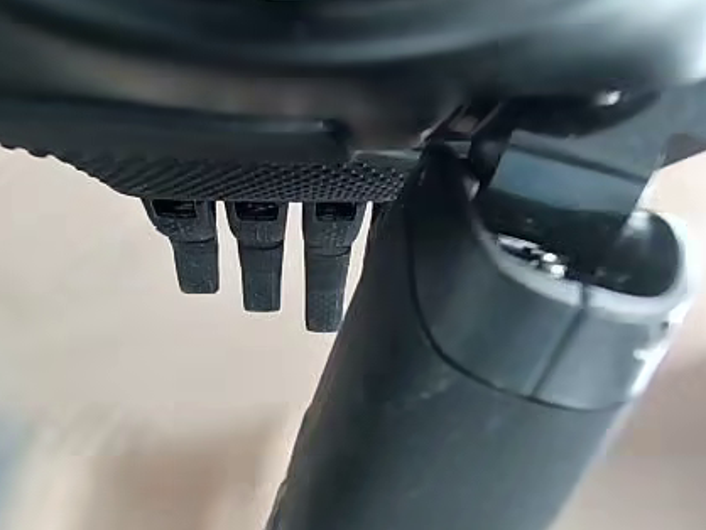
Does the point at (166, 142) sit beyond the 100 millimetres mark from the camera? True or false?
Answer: False
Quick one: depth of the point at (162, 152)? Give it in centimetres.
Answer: 6.0 centimetres
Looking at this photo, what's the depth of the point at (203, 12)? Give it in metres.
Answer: 0.045 metres
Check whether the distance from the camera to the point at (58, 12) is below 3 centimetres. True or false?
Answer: False
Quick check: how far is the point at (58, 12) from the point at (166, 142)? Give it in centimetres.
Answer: 1.7 centimetres
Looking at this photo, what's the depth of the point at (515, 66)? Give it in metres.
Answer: 0.052 metres
